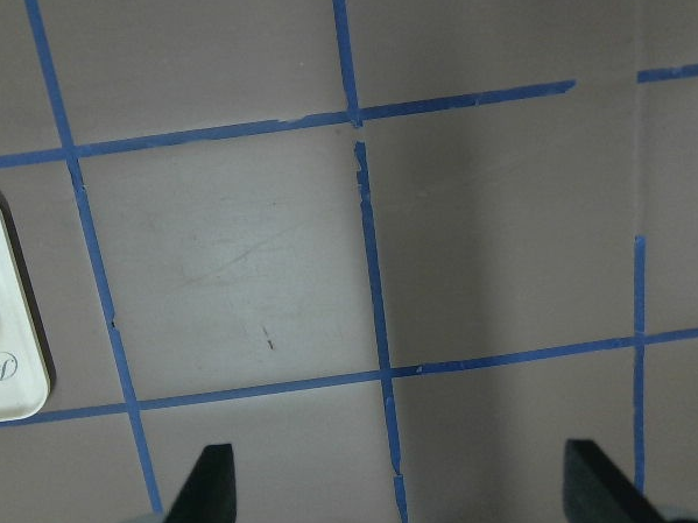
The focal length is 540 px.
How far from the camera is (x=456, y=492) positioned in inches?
21.64

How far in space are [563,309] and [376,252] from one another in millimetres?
182

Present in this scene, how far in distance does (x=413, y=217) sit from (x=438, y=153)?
0.059 m

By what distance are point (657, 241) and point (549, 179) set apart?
0.118 meters

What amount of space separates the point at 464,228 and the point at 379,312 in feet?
0.355

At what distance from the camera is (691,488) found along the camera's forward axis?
554 mm

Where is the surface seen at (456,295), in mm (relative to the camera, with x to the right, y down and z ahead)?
(98, 31, 494)

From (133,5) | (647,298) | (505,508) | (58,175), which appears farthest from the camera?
(505,508)

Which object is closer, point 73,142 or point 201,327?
point 73,142

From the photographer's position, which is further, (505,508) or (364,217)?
(505,508)

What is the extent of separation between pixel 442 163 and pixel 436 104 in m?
0.050

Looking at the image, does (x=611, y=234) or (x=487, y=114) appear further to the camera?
(x=611, y=234)

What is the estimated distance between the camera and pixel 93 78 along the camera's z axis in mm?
440

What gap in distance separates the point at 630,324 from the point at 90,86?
521 mm

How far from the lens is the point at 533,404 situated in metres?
0.525

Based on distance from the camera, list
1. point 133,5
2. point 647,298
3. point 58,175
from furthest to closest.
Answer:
1. point 647,298
2. point 58,175
3. point 133,5

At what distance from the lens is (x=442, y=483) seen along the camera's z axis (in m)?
0.546

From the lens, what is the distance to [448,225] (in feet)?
1.566

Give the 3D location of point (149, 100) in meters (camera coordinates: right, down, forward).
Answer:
(-0.164, -0.132, 0.445)

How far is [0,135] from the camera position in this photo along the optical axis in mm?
449

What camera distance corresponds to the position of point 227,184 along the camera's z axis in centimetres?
46.4

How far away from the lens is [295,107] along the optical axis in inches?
17.67

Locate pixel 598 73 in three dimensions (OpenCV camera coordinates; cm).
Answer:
(20.7, -15.6, 44.6)
